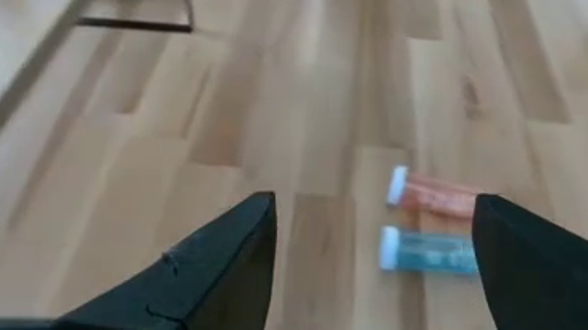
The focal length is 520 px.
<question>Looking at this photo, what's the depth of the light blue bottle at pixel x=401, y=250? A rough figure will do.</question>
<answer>Roughly 32 cm from the viewpoint.</answer>
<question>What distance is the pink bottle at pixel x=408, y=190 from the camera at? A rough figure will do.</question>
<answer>Around 37 cm.</answer>
